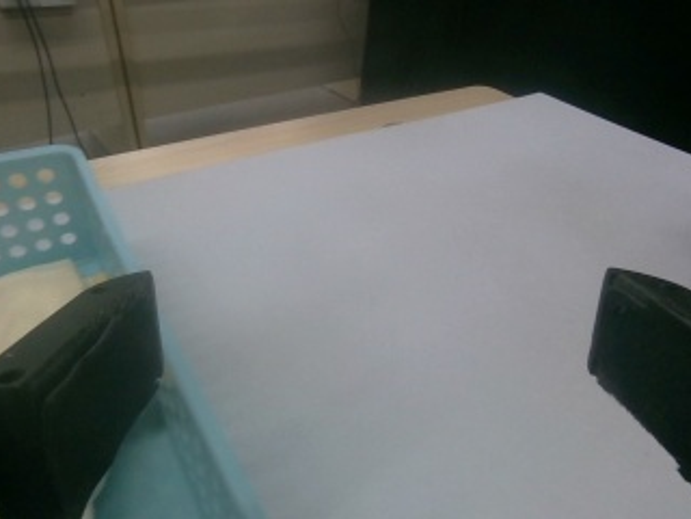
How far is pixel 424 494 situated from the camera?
0.226 meters

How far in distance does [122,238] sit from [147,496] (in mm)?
118

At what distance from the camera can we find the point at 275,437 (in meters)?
0.240

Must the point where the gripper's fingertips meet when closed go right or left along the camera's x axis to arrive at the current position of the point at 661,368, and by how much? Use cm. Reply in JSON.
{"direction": "right", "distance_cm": 4.6}

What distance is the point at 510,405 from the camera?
27.1 centimetres

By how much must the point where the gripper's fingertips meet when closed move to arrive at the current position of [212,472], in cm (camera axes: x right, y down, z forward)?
(-4.9, 6.2, 3.6)

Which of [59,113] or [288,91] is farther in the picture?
[288,91]

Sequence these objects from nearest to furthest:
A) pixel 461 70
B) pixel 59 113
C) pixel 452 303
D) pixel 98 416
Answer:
pixel 98 416
pixel 452 303
pixel 59 113
pixel 461 70

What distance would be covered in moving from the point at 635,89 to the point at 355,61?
104.0 cm

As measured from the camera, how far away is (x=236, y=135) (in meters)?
0.542

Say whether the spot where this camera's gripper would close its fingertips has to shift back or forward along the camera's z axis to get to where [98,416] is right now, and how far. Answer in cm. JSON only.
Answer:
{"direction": "back", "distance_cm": 4.5}

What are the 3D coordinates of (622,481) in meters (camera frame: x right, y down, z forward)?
(0.141, 0.113, 0.243)

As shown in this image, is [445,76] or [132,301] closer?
[132,301]

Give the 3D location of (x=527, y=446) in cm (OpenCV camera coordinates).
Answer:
(9.7, 9.9, 25.1)

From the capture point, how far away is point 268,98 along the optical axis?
1664mm

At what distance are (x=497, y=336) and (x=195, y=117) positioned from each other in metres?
1.465

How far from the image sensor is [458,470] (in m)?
0.238

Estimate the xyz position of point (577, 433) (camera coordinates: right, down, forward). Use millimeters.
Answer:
(127, 96, 261)

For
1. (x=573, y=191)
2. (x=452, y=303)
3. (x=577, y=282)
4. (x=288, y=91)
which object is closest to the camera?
(x=452, y=303)

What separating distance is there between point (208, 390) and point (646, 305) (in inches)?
8.99

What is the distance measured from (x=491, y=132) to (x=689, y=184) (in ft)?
0.692

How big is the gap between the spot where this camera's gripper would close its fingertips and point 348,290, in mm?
218

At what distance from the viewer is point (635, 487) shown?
24.1 cm

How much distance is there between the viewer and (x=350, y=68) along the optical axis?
1779mm

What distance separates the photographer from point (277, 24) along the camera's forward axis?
152.1 centimetres

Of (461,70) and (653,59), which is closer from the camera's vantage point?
(653,59)

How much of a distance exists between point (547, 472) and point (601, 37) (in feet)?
3.625
